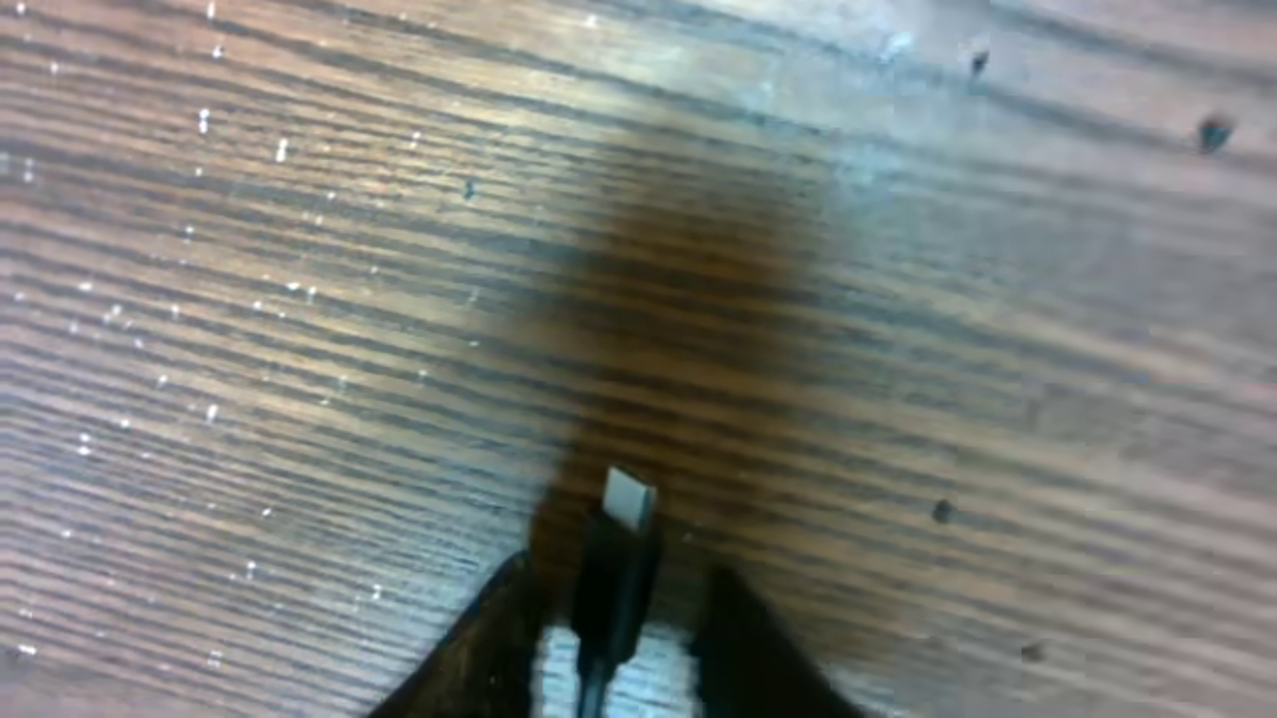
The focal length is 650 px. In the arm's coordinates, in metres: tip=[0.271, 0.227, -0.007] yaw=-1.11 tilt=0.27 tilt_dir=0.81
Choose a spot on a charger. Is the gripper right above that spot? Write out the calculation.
Charger: pixel (611, 581)
Where the gripper would land: (632, 587)
Gap right in the picture ≈ -0.004 m
Gap up in the picture ≈ 0.001 m
Picture right, in the arm's axes = (cos(yaw), sin(yaw)) = (cos(-1.11), sin(-1.11)) = (0.445, -0.896)
Picture up, in the arm's axes = (-sin(yaw), cos(yaw)) = (0.896, 0.445)
Move = gap right × picture right + gap up × picture up = -0.004 × (0.445, -0.896) + 0.001 × (0.896, 0.445) = (-0.001, 0.004) m
New position = tip + move = (0.271, 0.227) + (-0.001, 0.004) = (0.270, 0.231) m
Distance to move = √((-0.001)² + 0.004²) = 0.004 m
Lined up (within 0.02 m)? 0.004 < 0.02, so yes
